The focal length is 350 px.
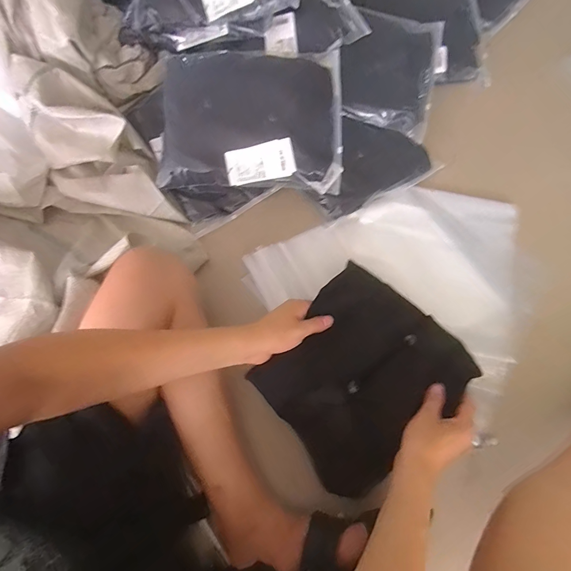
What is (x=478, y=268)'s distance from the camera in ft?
2.182

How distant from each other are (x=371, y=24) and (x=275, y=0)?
0.210m

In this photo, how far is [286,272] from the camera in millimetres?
696

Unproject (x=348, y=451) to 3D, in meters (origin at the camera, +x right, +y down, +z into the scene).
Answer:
(0.092, 0.242, 0.511)

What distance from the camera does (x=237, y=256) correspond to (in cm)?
69.4

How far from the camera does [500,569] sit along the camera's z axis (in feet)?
1.332

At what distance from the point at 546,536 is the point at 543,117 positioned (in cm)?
85.8

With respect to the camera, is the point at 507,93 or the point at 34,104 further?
the point at 507,93

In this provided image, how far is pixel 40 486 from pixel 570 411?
2.645ft

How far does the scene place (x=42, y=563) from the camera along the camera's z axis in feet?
0.869

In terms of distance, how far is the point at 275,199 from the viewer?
0.729 m

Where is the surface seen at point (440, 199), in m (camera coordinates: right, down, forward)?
(0.322, -0.179, 0.728)

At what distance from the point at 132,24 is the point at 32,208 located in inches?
17.45

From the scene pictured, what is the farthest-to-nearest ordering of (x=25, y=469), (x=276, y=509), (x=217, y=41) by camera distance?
(x=217, y=41) → (x=276, y=509) → (x=25, y=469)

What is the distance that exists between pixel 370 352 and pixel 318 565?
30.1 cm

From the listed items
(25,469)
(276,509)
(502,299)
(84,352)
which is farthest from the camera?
(502,299)

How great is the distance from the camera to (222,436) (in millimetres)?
512

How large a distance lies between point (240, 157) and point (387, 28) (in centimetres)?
42.1

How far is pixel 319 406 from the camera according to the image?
521 millimetres

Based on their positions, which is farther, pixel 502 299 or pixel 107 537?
pixel 502 299

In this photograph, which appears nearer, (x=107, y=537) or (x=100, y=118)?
(x=107, y=537)

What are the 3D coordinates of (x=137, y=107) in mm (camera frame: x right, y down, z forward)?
(-331, -397, 781)

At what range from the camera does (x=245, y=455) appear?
0.513 m
